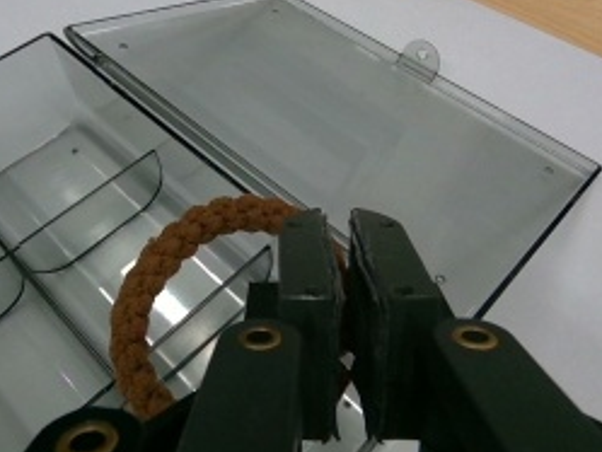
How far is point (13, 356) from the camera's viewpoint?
16.8 centimetres

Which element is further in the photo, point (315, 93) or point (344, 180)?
point (315, 93)

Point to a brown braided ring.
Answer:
[180,257]

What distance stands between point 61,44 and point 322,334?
0.169 meters

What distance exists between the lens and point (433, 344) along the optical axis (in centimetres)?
6.9

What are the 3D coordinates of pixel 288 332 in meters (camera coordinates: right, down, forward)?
(-0.002, 0.014, 0.070)

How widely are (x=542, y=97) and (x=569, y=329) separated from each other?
0.112 metres

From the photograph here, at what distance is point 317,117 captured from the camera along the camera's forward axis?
0.229m

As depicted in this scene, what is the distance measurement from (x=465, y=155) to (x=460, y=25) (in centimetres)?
8.8

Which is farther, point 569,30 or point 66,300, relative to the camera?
point 569,30

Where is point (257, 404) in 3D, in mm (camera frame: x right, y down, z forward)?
(-5, 19, 57)

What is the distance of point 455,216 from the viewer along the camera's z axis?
20.1cm

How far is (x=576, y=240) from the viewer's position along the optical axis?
0.642ft

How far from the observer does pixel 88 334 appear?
0.563 ft

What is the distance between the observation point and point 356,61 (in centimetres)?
24.9

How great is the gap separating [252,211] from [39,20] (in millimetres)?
237

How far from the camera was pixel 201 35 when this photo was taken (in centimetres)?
26.2

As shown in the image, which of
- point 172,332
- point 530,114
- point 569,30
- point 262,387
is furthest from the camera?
point 569,30
